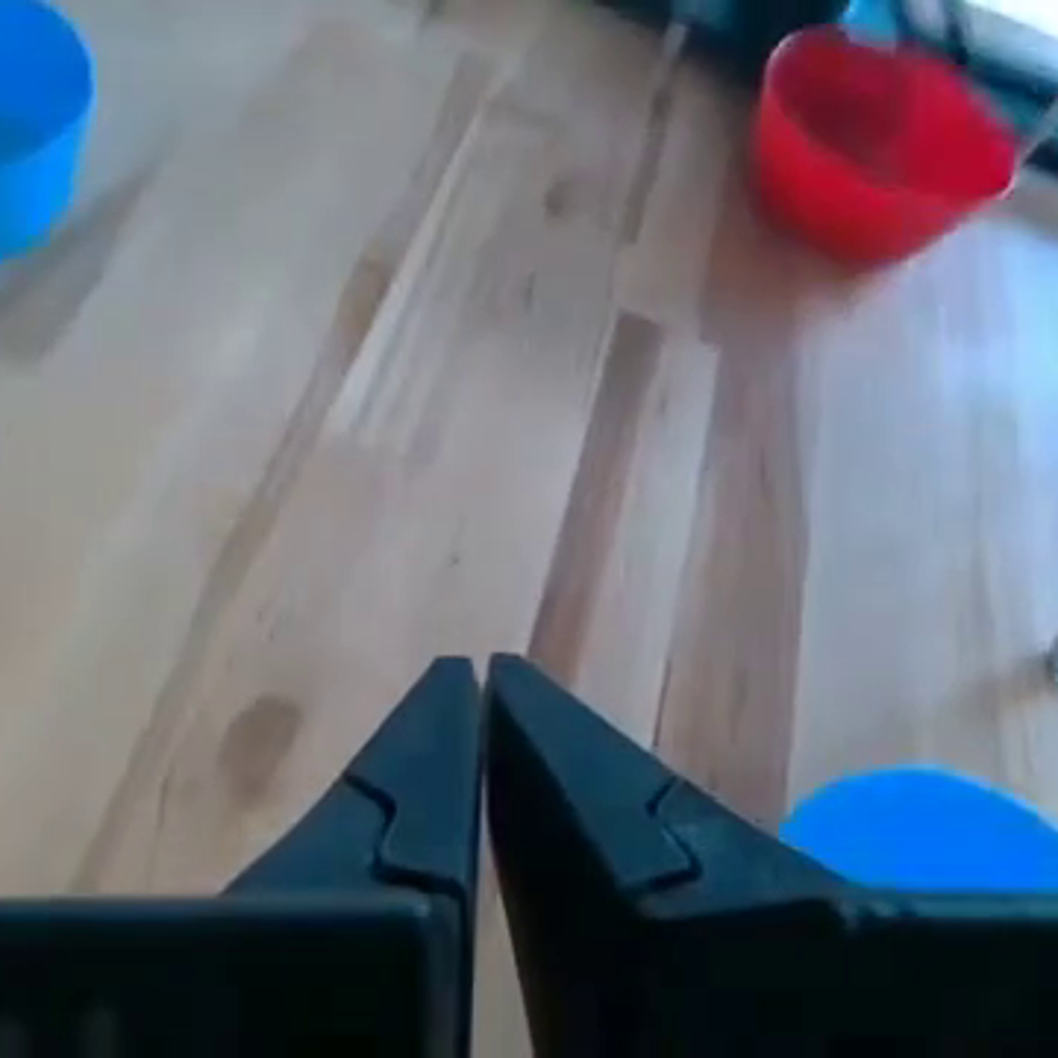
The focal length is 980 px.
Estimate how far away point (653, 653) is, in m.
0.312
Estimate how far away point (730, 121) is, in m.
0.483
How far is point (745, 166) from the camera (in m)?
0.465
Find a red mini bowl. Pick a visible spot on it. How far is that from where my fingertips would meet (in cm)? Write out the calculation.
Where the fingertips would meet: at (494, 705), depth ≈ 10.9 cm
Red mini bowl: at (880, 136), depth ≈ 46.7 cm
Ahead = object depth - fingertip depth = 46.7 - 10.9 = 35.8 cm
Right of the fingertips ≈ 22.1 cm
Down from the fingertips ≈ -21.2 cm
Distance = √(ahead² + right² + down²) = √(35.8² + 22.1² + (-21.2)²) = 47.1 cm
